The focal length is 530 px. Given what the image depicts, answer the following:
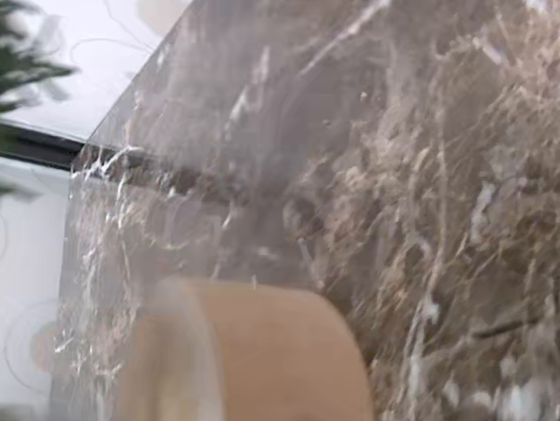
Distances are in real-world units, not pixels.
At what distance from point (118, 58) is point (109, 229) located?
0.15 metres

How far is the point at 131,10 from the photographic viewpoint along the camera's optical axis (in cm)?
49.0

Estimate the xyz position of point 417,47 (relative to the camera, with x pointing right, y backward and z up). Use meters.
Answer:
(0.045, -0.174, 0.049)

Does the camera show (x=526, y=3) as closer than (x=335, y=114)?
Yes

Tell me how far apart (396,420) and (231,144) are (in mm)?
180

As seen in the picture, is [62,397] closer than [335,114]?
No

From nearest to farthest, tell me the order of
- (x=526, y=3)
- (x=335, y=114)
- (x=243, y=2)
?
(x=526, y=3)
(x=335, y=114)
(x=243, y=2)

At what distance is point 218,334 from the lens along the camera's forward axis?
0.16 m

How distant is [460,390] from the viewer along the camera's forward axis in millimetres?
131

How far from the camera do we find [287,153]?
0.24 metres

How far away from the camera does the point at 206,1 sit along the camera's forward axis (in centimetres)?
36.7

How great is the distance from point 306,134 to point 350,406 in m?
0.11

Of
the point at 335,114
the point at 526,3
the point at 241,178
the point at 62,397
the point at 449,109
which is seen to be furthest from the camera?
the point at 62,397

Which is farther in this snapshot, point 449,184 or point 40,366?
point 40,366

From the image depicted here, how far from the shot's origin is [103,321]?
480 millimetres

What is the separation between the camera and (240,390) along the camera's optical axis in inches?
5.88

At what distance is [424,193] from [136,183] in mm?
323

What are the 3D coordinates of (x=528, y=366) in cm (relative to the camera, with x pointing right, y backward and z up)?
(5.9, -11.4, -3.4)

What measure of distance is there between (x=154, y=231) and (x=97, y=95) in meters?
0.28

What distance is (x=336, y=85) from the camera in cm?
21.4

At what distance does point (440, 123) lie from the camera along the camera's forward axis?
0.516 ft

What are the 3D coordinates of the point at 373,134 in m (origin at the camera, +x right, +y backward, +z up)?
(0.033, -0.187, 0.025)

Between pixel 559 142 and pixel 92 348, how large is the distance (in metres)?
0.46
